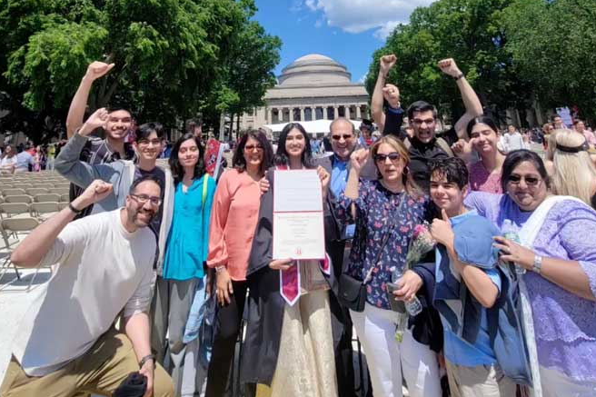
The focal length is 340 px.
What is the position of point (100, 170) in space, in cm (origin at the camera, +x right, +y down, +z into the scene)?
(-169, -24, 295)

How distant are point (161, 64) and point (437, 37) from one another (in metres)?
35.0

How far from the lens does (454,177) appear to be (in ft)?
6.80

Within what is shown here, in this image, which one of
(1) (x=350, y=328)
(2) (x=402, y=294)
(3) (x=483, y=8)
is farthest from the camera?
(3) (x=483, y=8)

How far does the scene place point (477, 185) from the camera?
302cm

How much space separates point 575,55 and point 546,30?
2.88 meters

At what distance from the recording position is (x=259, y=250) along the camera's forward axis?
2539 mm

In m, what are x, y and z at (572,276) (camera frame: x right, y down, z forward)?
(1.40, 0.40, 1.73)

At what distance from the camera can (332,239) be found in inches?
103

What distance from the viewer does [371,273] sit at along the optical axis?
2.34 m

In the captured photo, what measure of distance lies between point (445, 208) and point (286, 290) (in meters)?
1.21

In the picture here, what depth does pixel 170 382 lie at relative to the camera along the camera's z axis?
7.50ft

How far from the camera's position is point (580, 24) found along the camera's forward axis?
2263cm

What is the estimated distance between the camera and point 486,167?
3025mm

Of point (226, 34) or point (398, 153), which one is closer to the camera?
point (398, 153)

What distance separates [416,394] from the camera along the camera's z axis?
85.5 inches

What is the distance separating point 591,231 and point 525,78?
36762 mm

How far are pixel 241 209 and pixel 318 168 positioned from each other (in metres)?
0.69

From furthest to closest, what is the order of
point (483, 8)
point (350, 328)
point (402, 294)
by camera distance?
1. point (483, 8)
2. point (350, 328)
3. point (402, 294)

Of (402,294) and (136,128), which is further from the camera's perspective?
(136,128)

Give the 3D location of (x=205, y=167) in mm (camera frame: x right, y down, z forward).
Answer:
(-878, -293, 3277)

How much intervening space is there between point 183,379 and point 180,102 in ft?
80.6

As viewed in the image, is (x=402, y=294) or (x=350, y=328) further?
(x=350, y=328)
